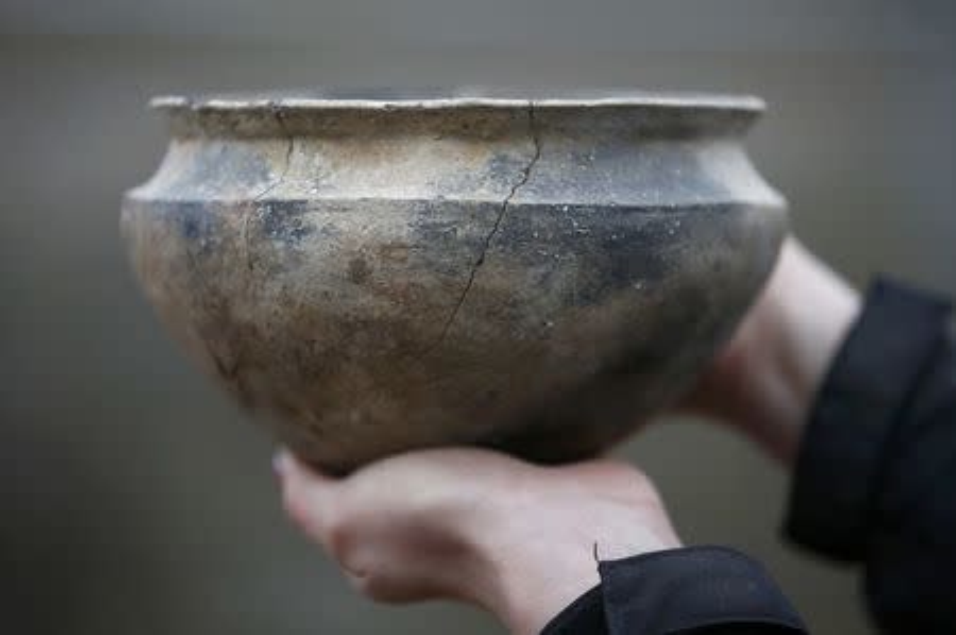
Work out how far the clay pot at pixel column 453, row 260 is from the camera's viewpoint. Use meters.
0.74
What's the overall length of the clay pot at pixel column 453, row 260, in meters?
0.20
